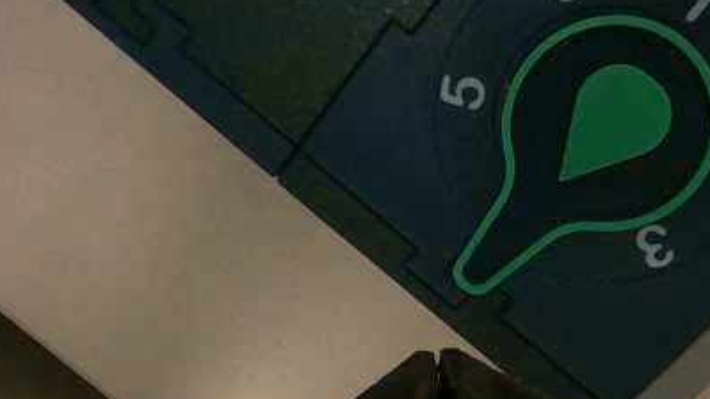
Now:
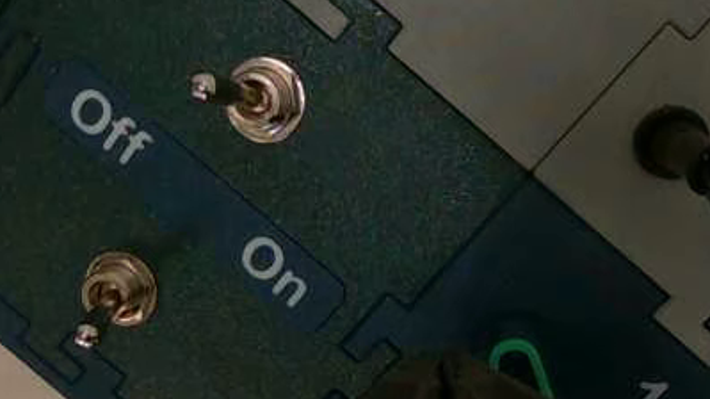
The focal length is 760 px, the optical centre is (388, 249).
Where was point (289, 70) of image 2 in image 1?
out of view
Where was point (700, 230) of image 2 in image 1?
out of view
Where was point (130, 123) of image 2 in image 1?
out of view
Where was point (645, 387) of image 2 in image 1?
out of view
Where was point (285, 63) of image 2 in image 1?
out of view
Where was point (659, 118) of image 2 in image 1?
out of view
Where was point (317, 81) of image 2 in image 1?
out of view
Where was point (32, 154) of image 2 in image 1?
out of view
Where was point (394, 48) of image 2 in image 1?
out of view
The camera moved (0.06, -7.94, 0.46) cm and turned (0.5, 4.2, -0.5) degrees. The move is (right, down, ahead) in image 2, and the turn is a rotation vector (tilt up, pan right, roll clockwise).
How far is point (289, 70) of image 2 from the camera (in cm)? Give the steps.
Match in image 1: out of view, so can't triangulate
Depth by eye ≈ 14.8 cm
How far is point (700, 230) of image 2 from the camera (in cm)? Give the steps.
Match in image 1: out of view, so can't triangulate
Depth by eye ≈ 14.4 cm
